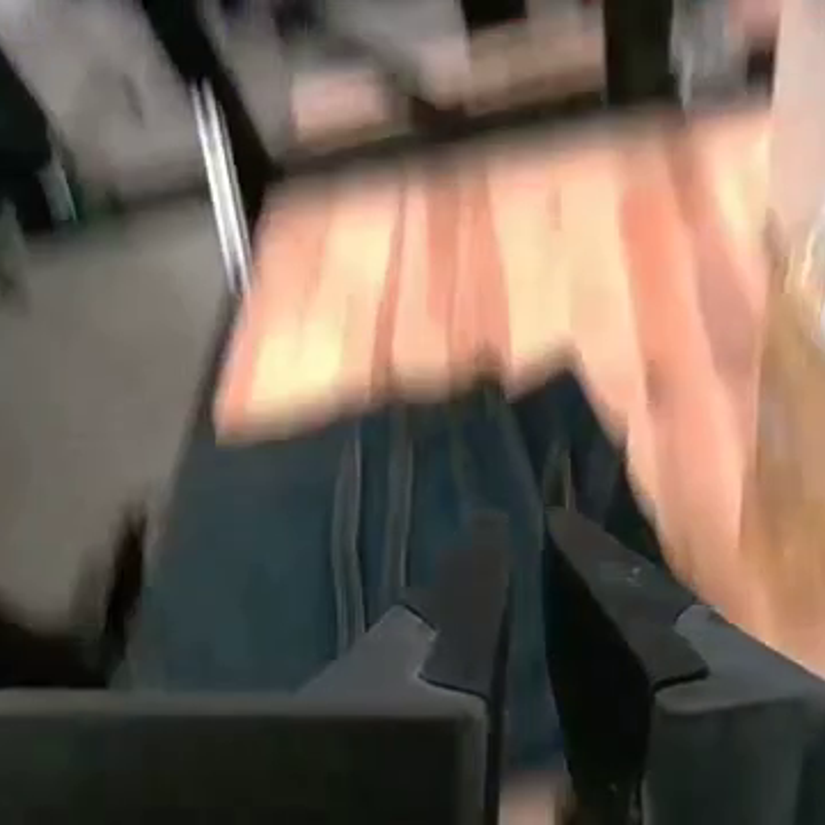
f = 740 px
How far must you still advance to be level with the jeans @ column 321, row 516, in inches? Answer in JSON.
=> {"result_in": 11.5}
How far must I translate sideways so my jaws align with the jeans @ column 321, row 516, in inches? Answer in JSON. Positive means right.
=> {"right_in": -3.3}
